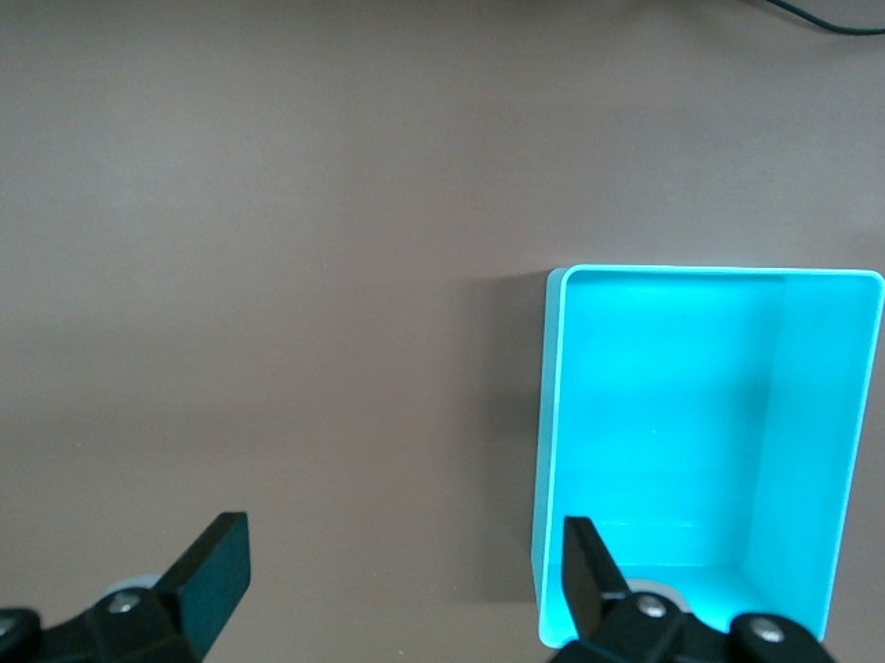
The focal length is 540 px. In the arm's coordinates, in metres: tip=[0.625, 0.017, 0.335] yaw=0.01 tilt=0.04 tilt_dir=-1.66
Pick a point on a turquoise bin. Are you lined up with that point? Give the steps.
Turquoise bin: pixel (705, 387)
Spot straight below the gripper: (431, 340)
Offset right in the image ≈ 0.260 m
Offset up in the image ≈ -0.050 m
Image right, in the arm's axes = (cos(yaw), sin(yaw)) = (cos(0.01), sin(0.01)) = (1.000, 0.010)
Image up, in the arm's axes = (-sin(yaw), cos(yaw)) = (-0.010, 1.000)
Move = offset right · image right + offset up · image up = 0.260 · (1.000, 0.010) + (-0.050) · (-0.010, 1.000) = (0.261, -0.047) m
Target = tip + move = (0.625, 0.017) + (0.261, -0.047) = (0.886, -0.030) m
Distance to move = √(0.261² + (-0.047)²) = 0.265 m
Lined up (within 0.02 m)? 0.265 ≥ 0.02, so no
